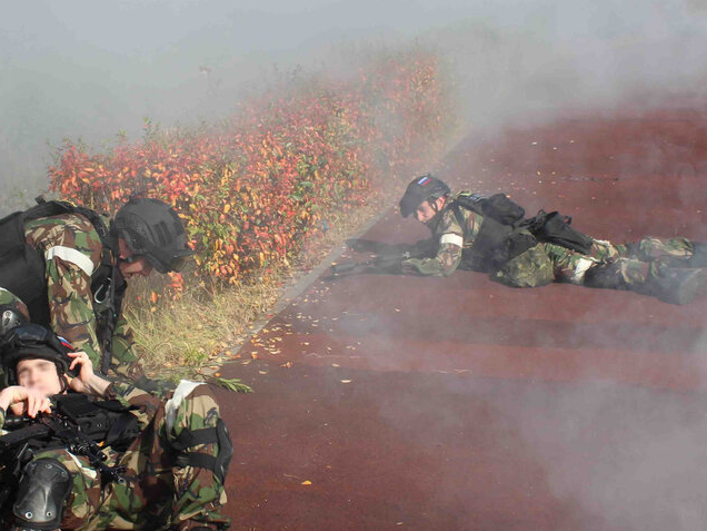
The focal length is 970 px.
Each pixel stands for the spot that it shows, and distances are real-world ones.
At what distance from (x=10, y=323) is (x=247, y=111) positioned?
5.20m

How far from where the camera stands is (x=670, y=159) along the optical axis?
12687mm

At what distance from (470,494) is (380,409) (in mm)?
1056

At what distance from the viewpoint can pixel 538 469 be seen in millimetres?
4842

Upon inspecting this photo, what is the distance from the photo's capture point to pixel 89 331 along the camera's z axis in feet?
14.4

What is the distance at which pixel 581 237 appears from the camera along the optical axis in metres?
7.98

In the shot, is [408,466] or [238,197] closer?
[408,466]

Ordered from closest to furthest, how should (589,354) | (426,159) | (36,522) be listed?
(36,522), (589,354), (426,159)

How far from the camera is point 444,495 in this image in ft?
14.9

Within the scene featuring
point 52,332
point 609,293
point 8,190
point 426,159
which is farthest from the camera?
point 426,159

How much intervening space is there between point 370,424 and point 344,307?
2170 mm

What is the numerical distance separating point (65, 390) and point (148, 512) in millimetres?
592

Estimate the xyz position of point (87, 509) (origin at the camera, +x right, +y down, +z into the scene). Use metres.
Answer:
(-1.02, 0.93, 3.66)

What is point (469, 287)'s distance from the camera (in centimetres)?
796

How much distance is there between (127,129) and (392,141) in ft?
12.6

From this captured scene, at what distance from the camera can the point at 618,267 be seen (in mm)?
7780

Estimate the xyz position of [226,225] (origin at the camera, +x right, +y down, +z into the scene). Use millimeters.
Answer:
(-933, -293, 7072)

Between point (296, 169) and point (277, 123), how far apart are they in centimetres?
64

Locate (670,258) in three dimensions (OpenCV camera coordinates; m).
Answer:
(2.43, -0.05, 7.80)

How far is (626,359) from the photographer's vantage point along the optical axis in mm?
6421

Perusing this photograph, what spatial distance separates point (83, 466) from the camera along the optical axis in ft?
11.9

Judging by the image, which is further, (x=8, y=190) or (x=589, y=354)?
(x=8, y=190)

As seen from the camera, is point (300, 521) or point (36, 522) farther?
point (300, 521)
